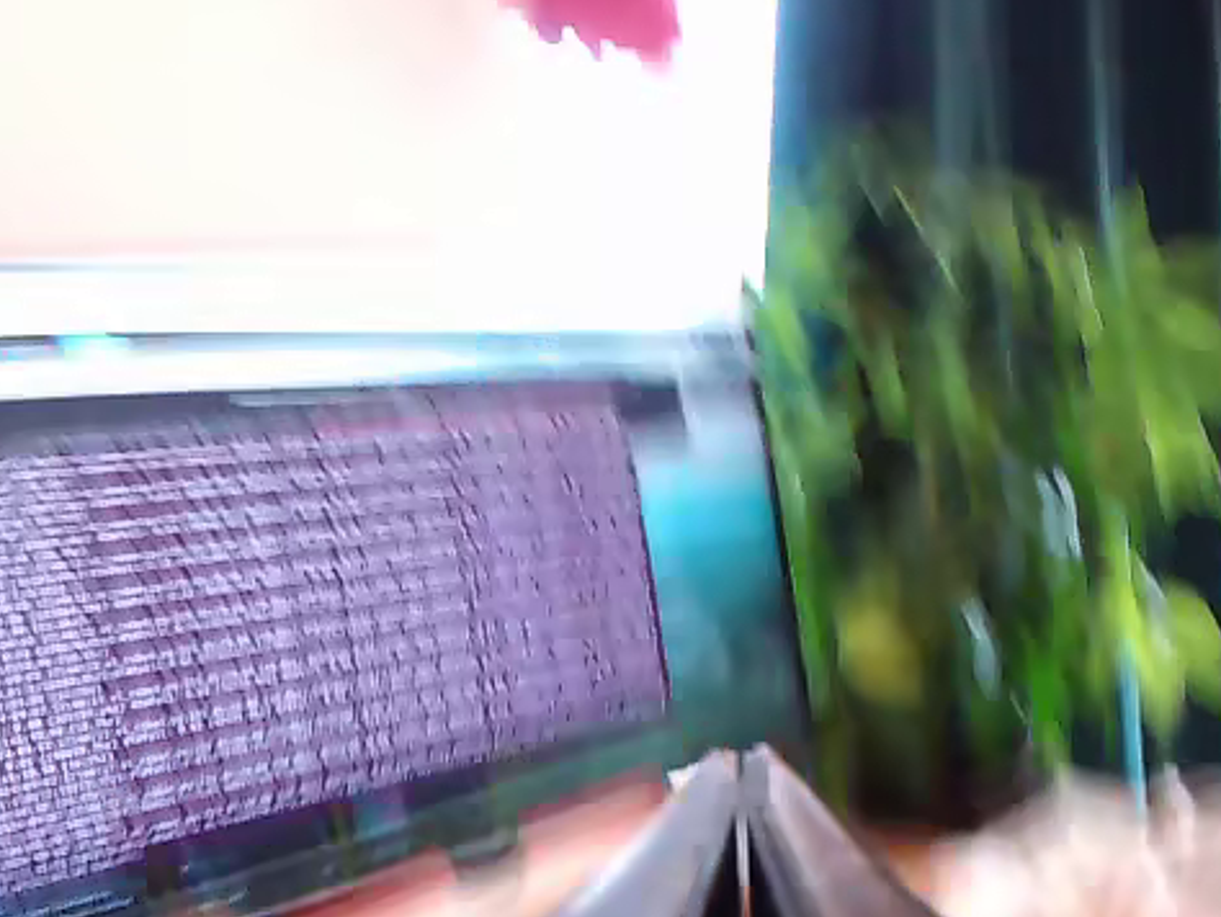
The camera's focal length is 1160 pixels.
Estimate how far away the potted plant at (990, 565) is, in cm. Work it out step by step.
Real span ≈ 43.6 cm
Edge pixels: (990, 179), (990, 779)
Apparent span = 779 - 179 = 600 px
Depth = focal length * real span / apparent span = 1160 * 43.6 / 600 = 84.3 cm
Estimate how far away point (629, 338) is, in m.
0.692
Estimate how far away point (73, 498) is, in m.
0.508
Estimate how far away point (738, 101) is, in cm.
80.1
